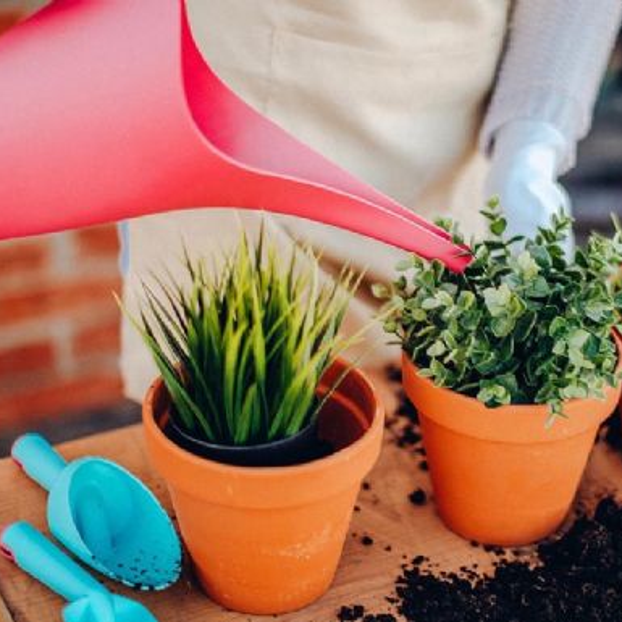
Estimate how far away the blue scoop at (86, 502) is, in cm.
98.4
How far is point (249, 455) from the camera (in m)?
0.896
